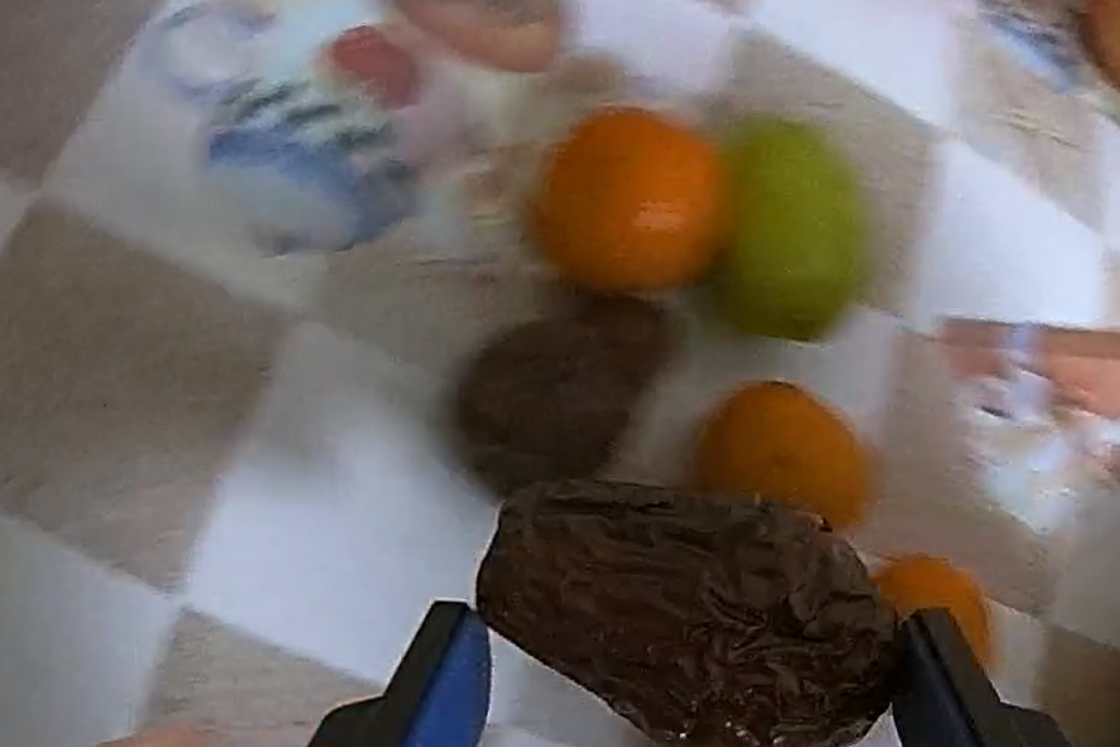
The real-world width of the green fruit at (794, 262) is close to 30 mm.
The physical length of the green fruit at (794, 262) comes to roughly 47 mm.
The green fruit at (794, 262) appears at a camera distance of 189 mm.
